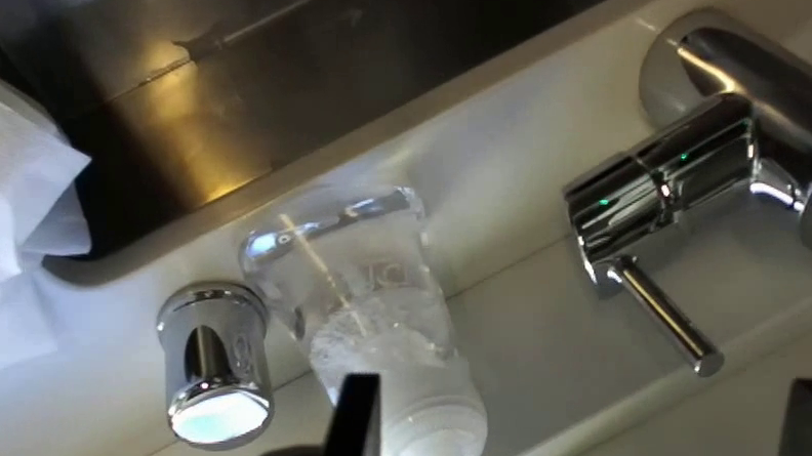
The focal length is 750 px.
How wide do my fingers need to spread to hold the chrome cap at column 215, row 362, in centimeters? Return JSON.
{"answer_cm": 4.0}

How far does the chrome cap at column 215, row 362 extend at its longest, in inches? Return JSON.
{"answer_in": 2.9}

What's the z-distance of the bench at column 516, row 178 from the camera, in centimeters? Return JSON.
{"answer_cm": 34.9}

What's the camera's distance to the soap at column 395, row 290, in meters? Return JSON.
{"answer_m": 0.277}

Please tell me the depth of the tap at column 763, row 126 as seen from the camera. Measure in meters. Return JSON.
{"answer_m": 0.281}

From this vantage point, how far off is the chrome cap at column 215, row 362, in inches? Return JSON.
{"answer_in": 11.8}

